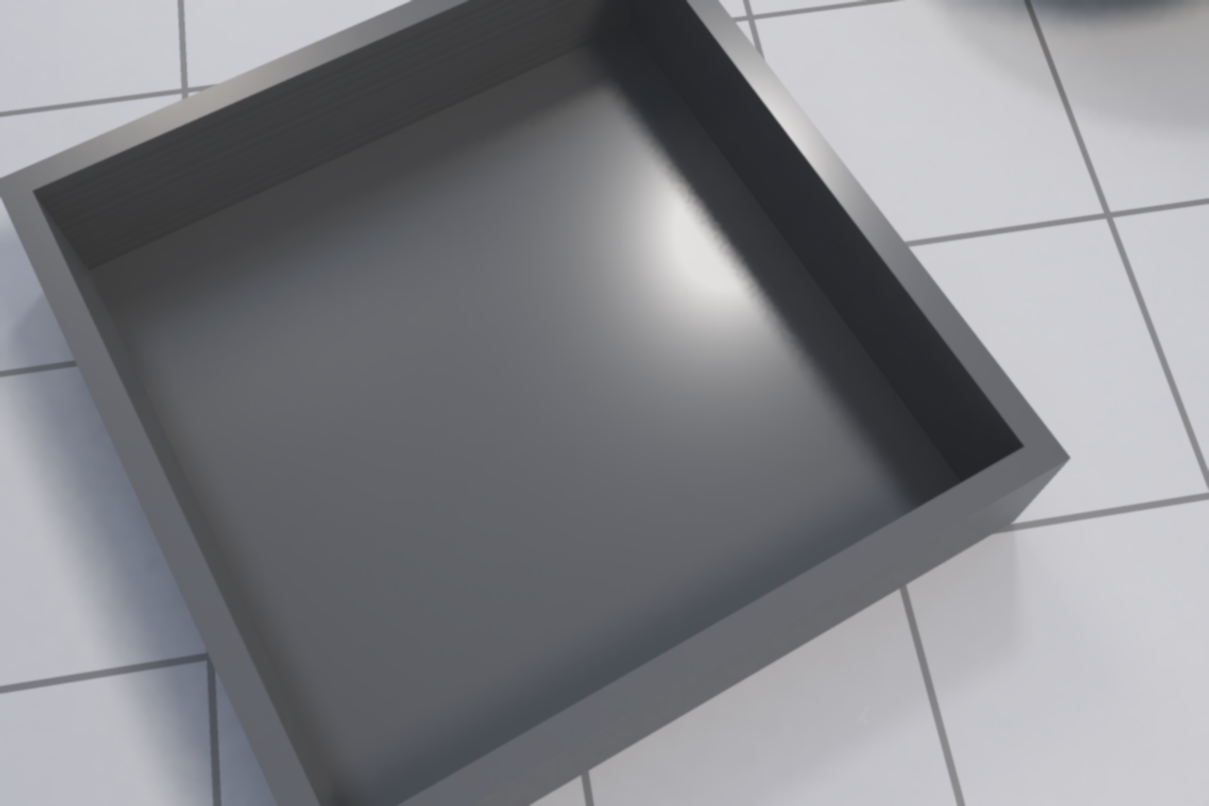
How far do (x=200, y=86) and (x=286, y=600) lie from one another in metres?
0.106

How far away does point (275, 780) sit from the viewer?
0.566 feet

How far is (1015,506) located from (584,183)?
95mm

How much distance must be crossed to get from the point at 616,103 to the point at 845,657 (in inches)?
4.37

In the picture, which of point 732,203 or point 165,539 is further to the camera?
point 732,203

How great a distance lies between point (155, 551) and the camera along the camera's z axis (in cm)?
21.5

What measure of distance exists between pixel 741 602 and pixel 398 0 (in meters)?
0.139

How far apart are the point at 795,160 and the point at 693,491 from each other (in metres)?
0.057

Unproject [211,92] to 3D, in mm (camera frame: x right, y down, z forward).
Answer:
(-65, -52, 217)

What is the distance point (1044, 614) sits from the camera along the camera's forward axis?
21.2 centimetres

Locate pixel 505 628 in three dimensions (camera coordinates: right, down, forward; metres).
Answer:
(-0.016, 0.036, 0.207)

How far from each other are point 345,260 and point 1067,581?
0.135m

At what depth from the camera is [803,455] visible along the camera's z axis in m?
0.219

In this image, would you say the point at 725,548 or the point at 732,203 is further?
the point at 732,203

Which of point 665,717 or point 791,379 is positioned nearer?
point 665,717

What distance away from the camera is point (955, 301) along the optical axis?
235mm

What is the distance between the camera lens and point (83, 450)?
0.222 metres

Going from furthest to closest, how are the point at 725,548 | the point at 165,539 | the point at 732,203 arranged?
the point at 732,203 > the point at 725,548 > the point at 165,539

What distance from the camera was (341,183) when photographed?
0.789 feet

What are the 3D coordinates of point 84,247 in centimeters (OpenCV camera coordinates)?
(-9.0, -2.7, 22.7)

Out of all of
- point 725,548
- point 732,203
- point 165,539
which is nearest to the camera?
point 165,539

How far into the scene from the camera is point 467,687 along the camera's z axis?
20.3 centimetres

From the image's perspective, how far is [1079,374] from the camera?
0.752 feet
